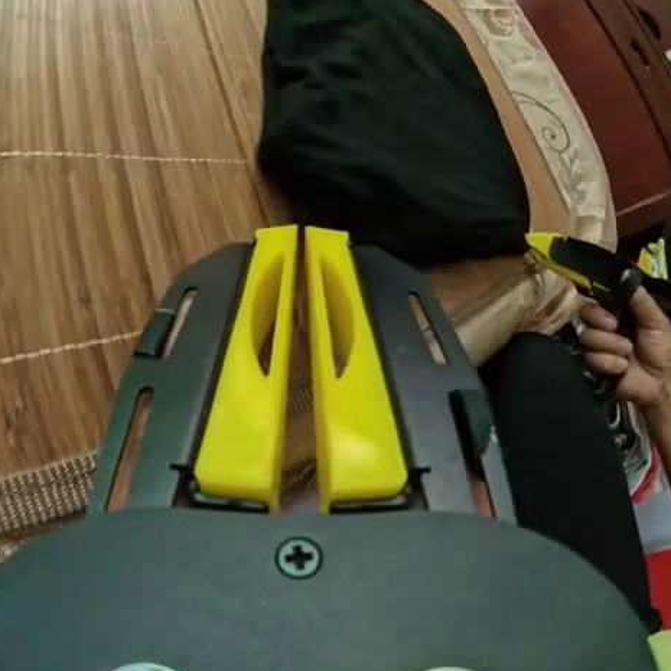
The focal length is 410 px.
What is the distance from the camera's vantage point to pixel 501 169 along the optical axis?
1.157 feet

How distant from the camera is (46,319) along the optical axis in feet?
0.40

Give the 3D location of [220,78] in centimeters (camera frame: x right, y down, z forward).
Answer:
(-6.6, -14.6, 19.7)

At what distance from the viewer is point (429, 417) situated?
0.08m

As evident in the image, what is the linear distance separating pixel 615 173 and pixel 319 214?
2.998 feet

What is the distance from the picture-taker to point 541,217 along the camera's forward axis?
57.0 centimetres

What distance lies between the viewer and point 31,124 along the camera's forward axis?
0.394 feet

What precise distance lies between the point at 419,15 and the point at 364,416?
1.362 feet

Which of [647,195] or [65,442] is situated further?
[647,195]

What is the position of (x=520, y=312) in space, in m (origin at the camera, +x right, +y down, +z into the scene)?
(0.206, -0.019, 0.435)

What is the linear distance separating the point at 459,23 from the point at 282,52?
0.65m

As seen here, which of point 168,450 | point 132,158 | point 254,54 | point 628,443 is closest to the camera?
point 168,450

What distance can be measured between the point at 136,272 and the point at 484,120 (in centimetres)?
36.2

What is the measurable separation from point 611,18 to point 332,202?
107.8cm

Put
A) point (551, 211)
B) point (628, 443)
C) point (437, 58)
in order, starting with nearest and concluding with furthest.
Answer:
point (437, 58)
point (551, 211)
point (628, 443)

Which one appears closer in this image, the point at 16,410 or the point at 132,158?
the point at 16,410

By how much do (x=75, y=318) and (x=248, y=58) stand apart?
19.7 cm

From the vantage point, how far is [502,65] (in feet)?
2.32

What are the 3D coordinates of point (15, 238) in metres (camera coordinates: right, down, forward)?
(-0.114, -0.029, 0.115)

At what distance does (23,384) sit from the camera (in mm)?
112

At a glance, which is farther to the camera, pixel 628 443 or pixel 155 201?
pixel 628 443

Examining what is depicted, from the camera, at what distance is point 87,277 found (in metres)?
0.13

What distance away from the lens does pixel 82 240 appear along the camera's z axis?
0.13 m
